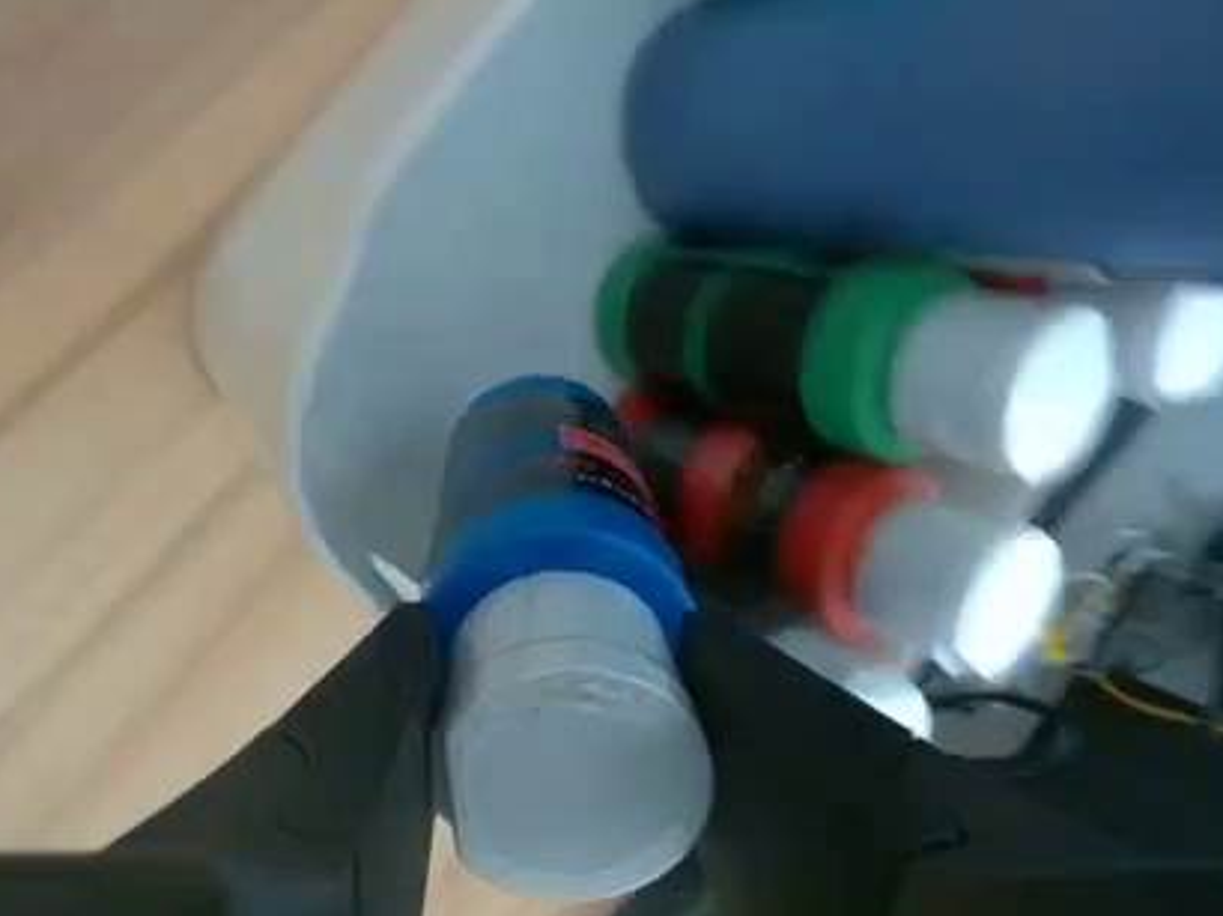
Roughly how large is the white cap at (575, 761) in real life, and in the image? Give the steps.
Actual size: about 3.0 cm
Opposite edges: (555, 575), (591, 895)
Apparent size = sqrt((591 - 555)^2 + (895 - 575)^2) = 322 px
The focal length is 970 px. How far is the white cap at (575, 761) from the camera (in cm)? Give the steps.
Distance = focal length * actual size / apparent size = 970 * 3.0 / 322 = 9.0 cm
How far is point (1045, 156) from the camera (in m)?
0.136
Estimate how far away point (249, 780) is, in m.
0.066
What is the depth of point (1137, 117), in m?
0.126
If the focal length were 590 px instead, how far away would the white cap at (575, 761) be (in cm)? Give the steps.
Distance = focal length * actual size / apparent size = 590 * 3.0 / 322 = 5.5 cm
